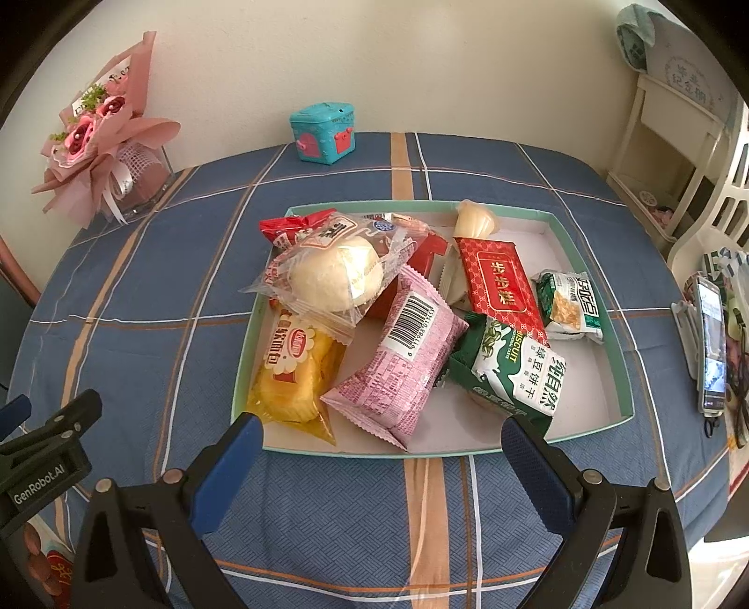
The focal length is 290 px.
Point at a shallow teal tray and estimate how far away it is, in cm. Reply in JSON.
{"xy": [621, 372], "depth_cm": 17.0}
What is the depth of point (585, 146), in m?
0.40
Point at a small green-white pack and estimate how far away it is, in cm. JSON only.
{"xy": [569, 300], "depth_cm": 20.1}
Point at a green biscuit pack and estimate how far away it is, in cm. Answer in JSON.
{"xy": [520, 370], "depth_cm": 14.9}
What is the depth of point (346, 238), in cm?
15.4
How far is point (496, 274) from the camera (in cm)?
21.0
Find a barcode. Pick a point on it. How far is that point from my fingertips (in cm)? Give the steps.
Where the fingertips would meet: pixel (381, 409), depth ≈ 12.9 cm
Barcode: pixel (411, 322), depth ≈ 16.8 cm
Ahead = object depth − fingertip depth = 16.8 − 12.9 = 3.9 cm
Right of the fingertips ≈ 1.8 cm
Down from the fingertips ≈ -4.1 cm
Total distance = √(ahead² + right² + down²) = √(3.9² + 1.8² + (-4.1)²) = 5.9 cm
